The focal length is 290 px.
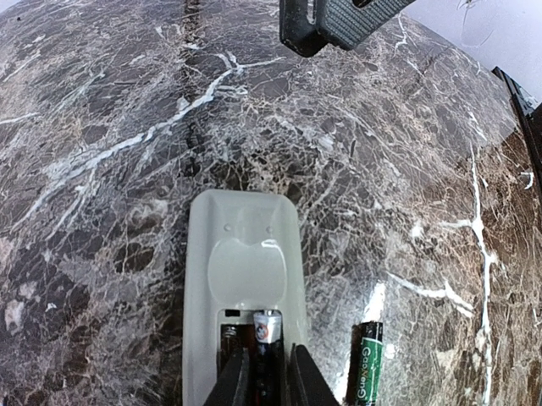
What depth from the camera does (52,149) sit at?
0.461ft

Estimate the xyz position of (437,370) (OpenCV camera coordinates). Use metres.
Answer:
(0.094, 0.090, 0.120)

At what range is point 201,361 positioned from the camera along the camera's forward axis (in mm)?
93

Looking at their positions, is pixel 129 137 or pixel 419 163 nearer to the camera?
pixel 129 137

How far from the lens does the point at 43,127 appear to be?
0.480ft

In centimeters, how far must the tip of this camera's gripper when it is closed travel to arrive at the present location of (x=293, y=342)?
1.1

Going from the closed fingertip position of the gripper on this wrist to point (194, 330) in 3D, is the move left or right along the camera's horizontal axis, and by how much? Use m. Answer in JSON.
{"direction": "left", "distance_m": 0.028}

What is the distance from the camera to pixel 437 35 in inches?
15.24

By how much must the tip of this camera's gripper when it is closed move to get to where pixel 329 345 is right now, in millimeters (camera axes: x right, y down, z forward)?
(28, 11, 28)

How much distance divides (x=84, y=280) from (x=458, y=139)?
30.1 centimetres

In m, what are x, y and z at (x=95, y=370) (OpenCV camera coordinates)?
(-0.071, 0.070, 0.095)

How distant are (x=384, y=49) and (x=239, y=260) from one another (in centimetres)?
30.3

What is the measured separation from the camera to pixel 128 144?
0.152m

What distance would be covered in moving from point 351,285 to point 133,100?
0.565 ft

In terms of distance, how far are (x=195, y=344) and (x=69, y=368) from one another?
0.062m

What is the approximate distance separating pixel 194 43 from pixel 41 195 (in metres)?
0.169

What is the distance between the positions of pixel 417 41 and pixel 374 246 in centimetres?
35.8

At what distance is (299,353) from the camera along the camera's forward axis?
8.3cm

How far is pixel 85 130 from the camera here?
0.496ft

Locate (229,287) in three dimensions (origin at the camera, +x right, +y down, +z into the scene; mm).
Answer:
(-13, 31, 105)

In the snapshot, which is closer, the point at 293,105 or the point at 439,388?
the point at 439,388

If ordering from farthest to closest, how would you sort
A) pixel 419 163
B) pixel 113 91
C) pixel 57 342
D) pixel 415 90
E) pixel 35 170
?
pixel 415 90
pixel 419 163
pixel 113 91
pixel 35 170
pixel 57 342

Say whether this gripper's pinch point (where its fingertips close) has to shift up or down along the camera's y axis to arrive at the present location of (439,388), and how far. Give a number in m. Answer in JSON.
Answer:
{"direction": "down", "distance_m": 0.046}

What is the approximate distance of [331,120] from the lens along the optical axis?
0.636ft

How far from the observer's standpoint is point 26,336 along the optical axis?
9.2cm

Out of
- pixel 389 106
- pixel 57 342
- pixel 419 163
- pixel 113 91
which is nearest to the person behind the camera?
pixel 57 342

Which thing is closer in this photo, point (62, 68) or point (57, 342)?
point (57, 342)
